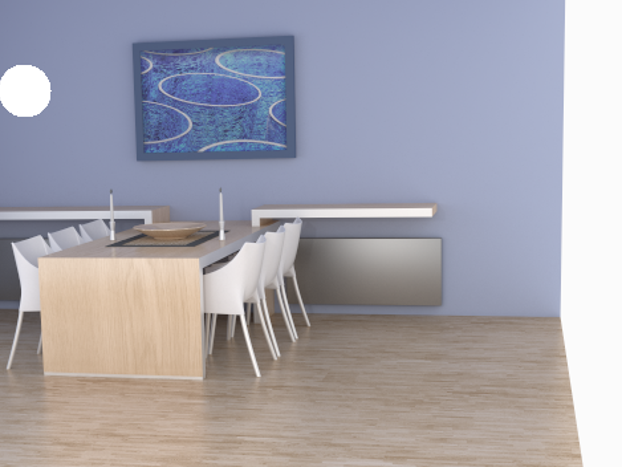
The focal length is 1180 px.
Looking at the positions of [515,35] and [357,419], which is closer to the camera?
[357,419]

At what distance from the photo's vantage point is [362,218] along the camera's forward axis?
8.93 metres

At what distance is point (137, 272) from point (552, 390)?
2.42 meters

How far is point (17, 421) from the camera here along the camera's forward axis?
5.92m

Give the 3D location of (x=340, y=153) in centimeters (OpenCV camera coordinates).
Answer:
(21, -60, 891)

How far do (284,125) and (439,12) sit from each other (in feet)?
4.52

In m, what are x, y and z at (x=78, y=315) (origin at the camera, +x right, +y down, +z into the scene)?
(-1.38, 0.48, 6.92)

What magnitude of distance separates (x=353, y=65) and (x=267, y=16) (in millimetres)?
749

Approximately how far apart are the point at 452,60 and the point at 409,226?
124 centimetres

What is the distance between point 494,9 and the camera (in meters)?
8.61

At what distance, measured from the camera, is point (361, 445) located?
5.45m

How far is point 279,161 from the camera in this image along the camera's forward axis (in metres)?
9.00

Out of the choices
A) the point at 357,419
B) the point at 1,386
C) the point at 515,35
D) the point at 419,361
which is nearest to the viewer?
the point at 357,419

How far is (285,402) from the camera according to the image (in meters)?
6.27

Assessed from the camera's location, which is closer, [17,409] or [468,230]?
[17,409]

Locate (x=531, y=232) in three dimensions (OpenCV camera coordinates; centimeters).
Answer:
(159, 0, 872)

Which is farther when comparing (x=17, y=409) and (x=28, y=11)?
(x=28, y=11)

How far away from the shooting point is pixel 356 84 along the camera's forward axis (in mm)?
8832

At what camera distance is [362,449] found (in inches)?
212

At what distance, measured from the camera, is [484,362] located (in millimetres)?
7210

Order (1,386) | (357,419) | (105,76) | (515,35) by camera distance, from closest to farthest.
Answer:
(357,419)
(1,386)
(515,35)
(105,76)

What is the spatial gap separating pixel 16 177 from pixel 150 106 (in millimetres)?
1295

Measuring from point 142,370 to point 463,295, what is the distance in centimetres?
292
